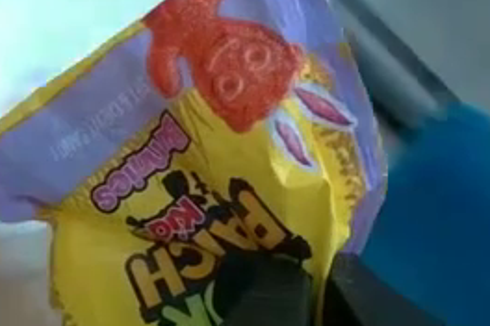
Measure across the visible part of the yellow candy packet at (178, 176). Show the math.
Real size ≈ 6.5 cm
Edge pixels: (51, 250), (357, 72)
Size in the image = √((357 - 51)² + (250 - 72)²) = 354 px
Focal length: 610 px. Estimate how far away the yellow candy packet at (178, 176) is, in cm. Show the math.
Distance = focal length × real size / size in the image = 610 × 6.5 / 354 = 11.2 cm
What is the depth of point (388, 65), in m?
0.387
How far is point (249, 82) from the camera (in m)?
0.103
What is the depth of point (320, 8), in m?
0.109
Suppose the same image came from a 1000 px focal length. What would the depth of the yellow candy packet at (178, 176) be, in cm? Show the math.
Distance = focal length × real size / size in the image = 1000 × 6.5 / 354 = 18.4 cm
